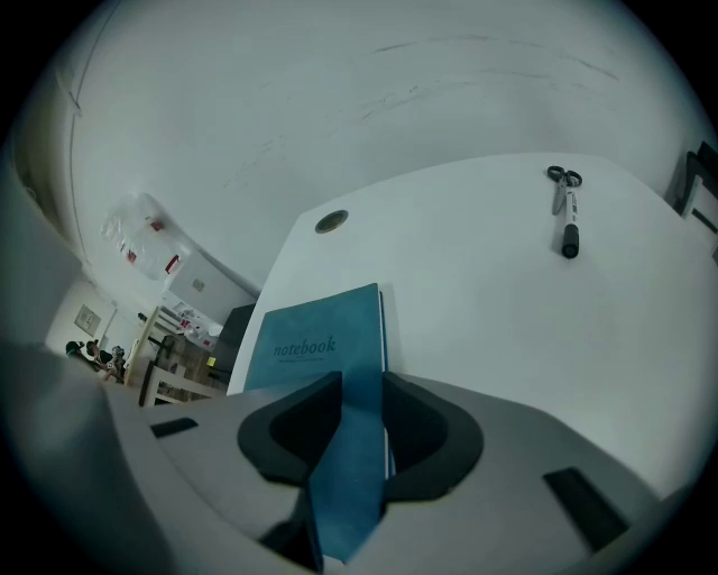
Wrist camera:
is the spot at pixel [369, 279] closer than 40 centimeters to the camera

Yes.

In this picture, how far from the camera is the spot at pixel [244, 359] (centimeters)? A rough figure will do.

Roughly 18 centimeters.

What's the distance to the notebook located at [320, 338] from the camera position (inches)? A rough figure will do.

Roughly 5 inches.

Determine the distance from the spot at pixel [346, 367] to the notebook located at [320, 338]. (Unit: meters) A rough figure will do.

Roughly 0.03 meters.

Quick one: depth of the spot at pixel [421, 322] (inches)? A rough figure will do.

Roughly 5 inches.

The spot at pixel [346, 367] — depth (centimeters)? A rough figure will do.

Roughly 12 centimeters.

